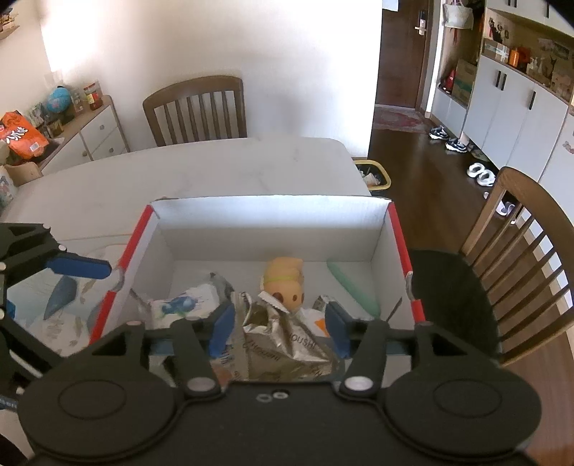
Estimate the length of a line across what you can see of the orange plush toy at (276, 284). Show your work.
Physical size ≈ 4.6 cm
Edges: (261, 285), (303, 284)
Size in pixels = √((303 − 261)² + (285 − 284)²) = 42 px
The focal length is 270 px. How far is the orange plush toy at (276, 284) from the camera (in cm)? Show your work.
Depth = focal length × physical size / size in pixels = 270 × 4.6 / 42 = 29.6 cm
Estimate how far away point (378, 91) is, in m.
2.419
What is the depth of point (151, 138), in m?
1.227
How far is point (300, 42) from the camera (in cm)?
89.6
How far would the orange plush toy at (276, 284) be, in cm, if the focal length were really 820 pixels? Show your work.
Depth = focal length × physical size / size in pixels = 820 × 4.6 / 42 = 89.8 cm
